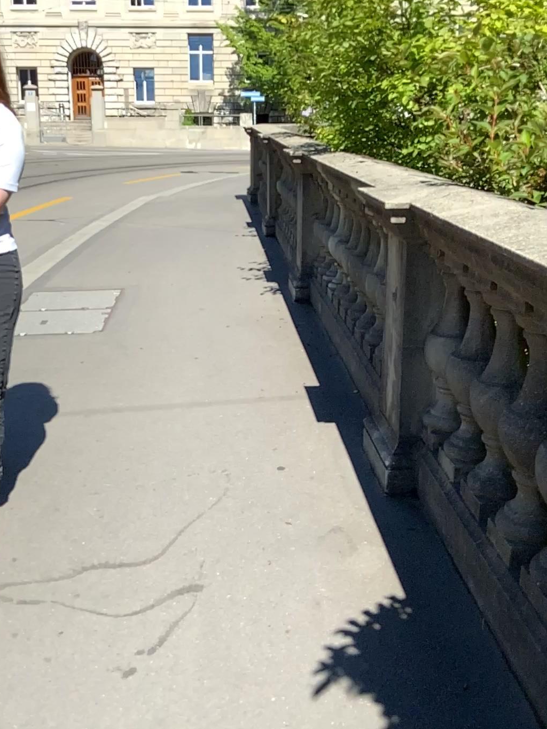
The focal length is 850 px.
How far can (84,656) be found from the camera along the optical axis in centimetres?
220

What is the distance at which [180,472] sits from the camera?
329 cm

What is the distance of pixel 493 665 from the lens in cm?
214

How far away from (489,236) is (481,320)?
634mm

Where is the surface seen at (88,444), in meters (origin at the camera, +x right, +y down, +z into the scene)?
(-0.78, 0.34, 3.59)

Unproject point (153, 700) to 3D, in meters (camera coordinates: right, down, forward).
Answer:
(-0.29, 0.80, 2.04)

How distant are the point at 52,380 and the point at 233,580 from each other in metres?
2.24

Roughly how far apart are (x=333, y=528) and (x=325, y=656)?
694 millimetres

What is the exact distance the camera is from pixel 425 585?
250 cm

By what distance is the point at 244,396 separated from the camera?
413 cm

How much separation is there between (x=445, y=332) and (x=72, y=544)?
1423mm

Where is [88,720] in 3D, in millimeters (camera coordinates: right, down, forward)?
(-428, 826, 1971)

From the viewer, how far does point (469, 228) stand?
85.6 inches

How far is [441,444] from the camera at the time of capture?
9.52ft

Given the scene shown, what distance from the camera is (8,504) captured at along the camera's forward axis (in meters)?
3.05

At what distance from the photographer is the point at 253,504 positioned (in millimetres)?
3022
